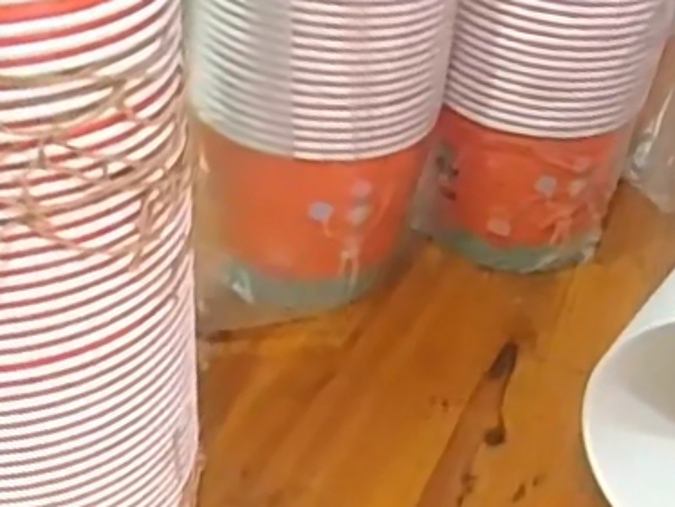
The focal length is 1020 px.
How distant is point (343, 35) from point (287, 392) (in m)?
0.23

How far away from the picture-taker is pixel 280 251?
695 mm

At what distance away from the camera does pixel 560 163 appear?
2.328 ft

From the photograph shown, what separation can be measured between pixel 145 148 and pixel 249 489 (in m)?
0.25

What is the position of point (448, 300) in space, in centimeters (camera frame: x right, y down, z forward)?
(8.2, 3.5, 75.1)

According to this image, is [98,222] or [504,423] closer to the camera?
[98,222]

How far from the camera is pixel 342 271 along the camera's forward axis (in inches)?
28.27

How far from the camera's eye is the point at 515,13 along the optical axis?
25.25 inches

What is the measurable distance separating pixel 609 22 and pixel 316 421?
0.32 m

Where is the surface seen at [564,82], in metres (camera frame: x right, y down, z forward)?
(0.151, -0.115, 0.668)

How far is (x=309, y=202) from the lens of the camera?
67.3 cm

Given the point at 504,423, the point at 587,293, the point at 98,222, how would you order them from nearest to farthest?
1. the point at 98,222
2. the point at 504,423
3. the point at 587,293

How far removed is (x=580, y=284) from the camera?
776 millimetres

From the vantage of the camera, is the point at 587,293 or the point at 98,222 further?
the point at 587,293

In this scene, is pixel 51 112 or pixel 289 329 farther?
pixel 289 329

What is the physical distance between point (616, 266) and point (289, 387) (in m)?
0.29

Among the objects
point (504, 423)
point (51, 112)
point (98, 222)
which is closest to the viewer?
point (51, 112)

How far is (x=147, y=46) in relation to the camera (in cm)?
41.2

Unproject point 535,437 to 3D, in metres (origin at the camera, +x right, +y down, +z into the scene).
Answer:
(0.127, 0.118, 0.644)

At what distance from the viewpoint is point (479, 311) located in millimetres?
742

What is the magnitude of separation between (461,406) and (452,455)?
45 millimetres

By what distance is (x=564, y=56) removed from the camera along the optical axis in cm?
65.7

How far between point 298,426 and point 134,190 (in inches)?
9.98
